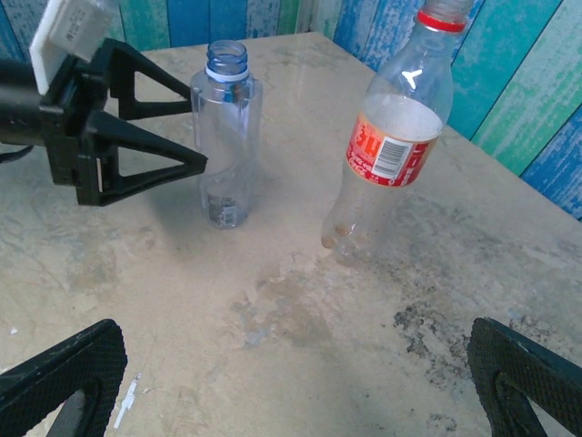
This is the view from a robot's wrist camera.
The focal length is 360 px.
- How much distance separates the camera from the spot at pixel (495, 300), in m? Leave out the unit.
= 0.362
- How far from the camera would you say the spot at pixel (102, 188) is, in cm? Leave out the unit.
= 24.3
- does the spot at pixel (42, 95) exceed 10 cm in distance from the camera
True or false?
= true
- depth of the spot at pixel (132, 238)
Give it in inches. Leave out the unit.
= 13.9
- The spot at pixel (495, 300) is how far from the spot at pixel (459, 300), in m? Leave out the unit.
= 0.040
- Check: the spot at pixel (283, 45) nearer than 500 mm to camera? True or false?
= false
